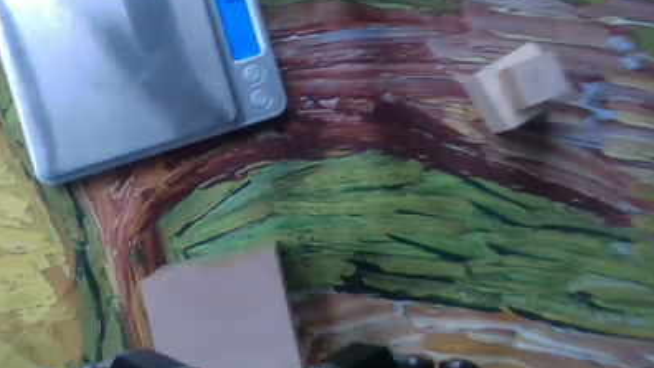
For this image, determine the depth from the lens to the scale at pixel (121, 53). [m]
0.350
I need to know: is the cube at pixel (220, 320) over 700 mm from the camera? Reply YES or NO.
NO
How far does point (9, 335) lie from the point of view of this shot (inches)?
14.1
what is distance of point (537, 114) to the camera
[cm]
37.3
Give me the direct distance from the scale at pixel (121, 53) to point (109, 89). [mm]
18
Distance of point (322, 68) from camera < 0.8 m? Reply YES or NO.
YES
